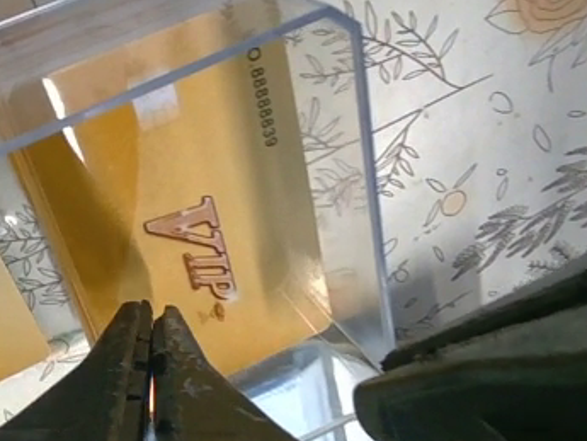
| dist the surface at [11, 319] to the surface at [460, 256] | 15.0 centimeters |
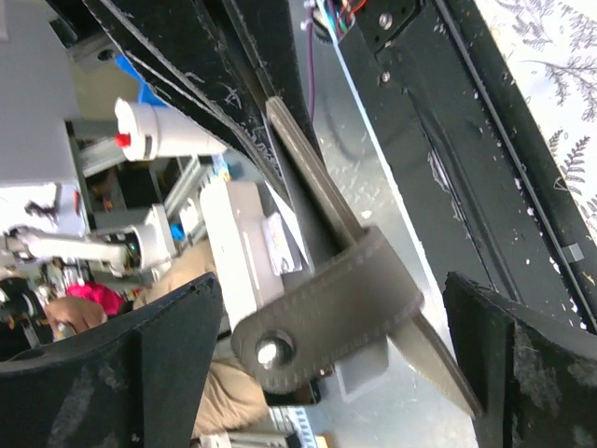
| dist the surface at [483, 341] to the surface at [395, 279] | 4.0 centimeters |
